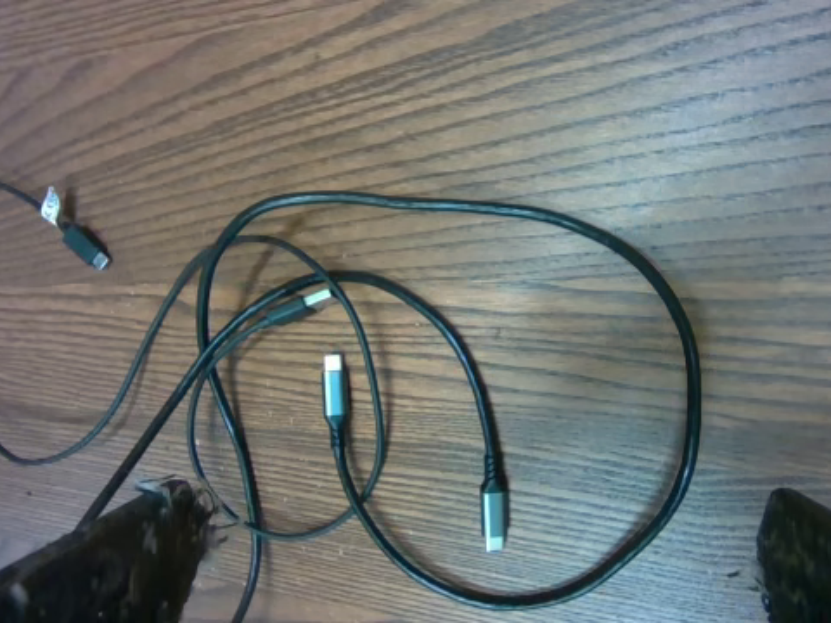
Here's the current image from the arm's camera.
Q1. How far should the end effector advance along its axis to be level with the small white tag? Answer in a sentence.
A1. Counting only the direction the gripper points, the small white tag is ahead of the jaw tips by 21.9 cm.

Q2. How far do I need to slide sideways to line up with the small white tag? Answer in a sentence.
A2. The left-right offset of the small white tag with respect to the end effector is 23.6 cm left.

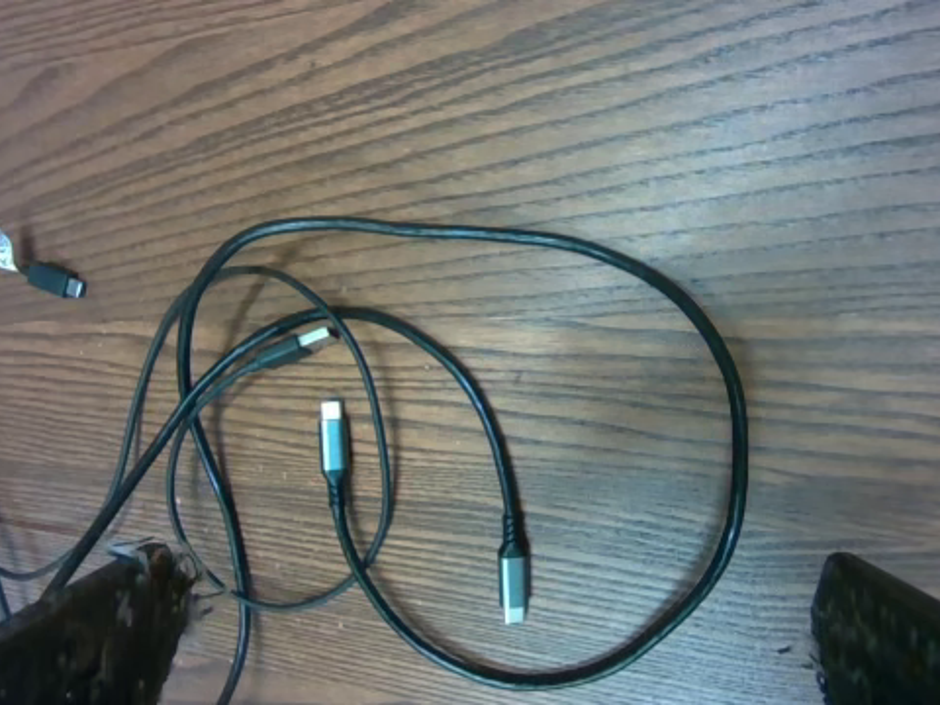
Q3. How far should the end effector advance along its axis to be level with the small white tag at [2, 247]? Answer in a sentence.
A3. Counting only the direction the gripper points, the small white tag at [2, 247] is ahead of the jaw tips by 22.9 cm.

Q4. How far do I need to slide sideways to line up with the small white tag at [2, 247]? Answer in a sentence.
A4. The left-right offset of the small white tag at [2, 247] with respect to the end effector is 25.1 cm left.

